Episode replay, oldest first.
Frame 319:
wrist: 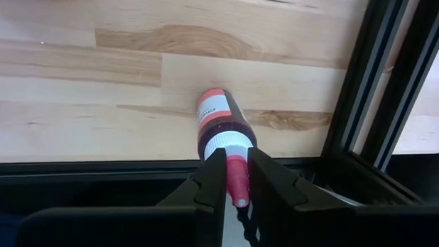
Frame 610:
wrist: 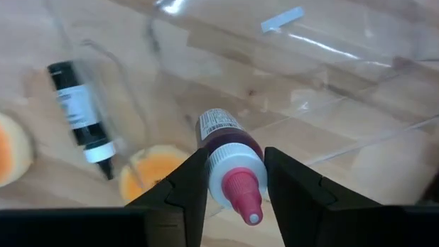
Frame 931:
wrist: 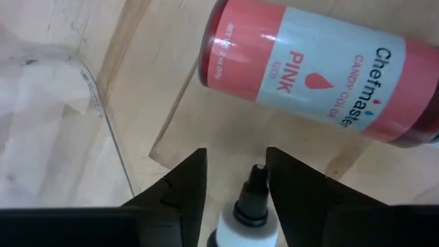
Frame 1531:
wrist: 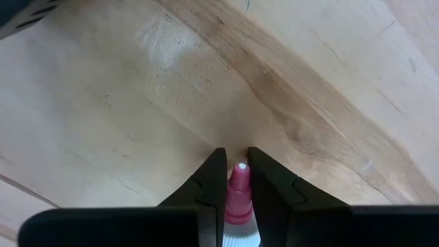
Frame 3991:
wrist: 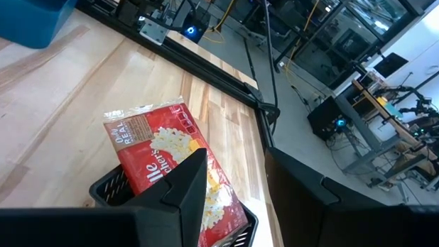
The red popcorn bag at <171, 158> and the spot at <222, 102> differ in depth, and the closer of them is the red popcorn bag at <171, 158>.
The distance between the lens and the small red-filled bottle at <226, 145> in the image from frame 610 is 11.2 centimeters.
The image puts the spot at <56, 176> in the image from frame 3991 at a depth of 23.1 centimeters.
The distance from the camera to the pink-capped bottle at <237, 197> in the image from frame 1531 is 10.2 centimeters.
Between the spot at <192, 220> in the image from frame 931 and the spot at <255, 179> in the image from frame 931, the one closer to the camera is the spot at <192, 220> in the image from frame 931.
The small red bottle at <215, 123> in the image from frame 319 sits 13.5 centimeters from the camera.
